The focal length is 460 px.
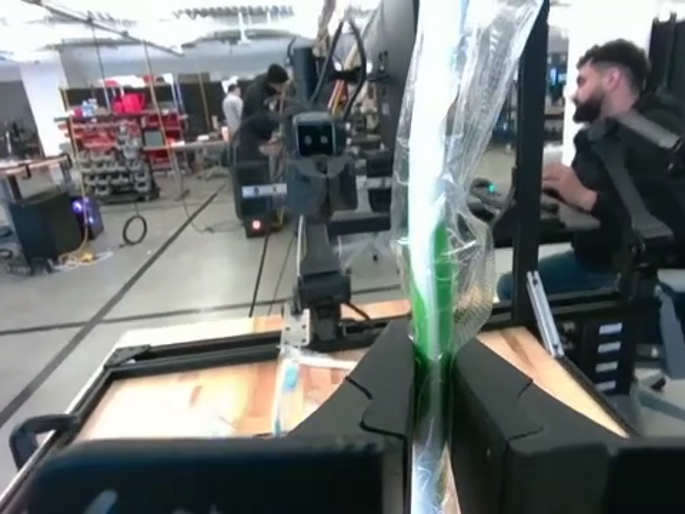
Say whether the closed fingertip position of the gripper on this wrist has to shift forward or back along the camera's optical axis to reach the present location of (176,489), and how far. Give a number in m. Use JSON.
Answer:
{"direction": "back", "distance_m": 0.071}

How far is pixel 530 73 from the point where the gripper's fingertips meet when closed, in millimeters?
654

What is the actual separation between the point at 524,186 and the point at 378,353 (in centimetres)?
71.6

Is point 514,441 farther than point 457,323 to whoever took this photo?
No

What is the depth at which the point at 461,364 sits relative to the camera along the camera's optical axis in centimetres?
8.1

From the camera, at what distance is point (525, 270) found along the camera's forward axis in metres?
0.79

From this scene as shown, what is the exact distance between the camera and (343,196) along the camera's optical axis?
53.6 cm

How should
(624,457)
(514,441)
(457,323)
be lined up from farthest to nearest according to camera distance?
(457,323), (514,441), (624,457)

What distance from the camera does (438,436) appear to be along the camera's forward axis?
0.09m

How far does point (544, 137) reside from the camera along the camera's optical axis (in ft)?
2.25

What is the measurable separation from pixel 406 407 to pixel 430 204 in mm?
40

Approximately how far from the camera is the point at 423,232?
90mm

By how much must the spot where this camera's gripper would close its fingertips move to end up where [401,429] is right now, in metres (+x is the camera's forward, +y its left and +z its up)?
(-0.047, 0.012, -0.003)

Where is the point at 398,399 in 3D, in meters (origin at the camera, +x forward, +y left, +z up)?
(0.068, -0.009, -0.021)

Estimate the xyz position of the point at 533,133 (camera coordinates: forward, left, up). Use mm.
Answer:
(686, -293, 189)

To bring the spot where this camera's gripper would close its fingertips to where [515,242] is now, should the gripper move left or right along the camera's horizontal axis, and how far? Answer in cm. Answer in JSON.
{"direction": "right", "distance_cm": 28.0}

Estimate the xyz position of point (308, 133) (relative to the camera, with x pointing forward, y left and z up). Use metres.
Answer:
(0.567, 0.039, 0.149)

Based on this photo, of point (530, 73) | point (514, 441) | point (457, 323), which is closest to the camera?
point (514, 441)

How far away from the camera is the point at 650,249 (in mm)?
788

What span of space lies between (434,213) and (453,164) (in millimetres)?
10

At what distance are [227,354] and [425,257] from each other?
0.76m

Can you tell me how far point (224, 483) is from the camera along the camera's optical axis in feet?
0.12

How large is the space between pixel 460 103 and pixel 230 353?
0.77m

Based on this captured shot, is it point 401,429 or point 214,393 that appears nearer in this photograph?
point 401,429

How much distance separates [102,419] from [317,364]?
0.32 metres

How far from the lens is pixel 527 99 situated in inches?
26.01

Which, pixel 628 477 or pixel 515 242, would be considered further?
pixel 515 242
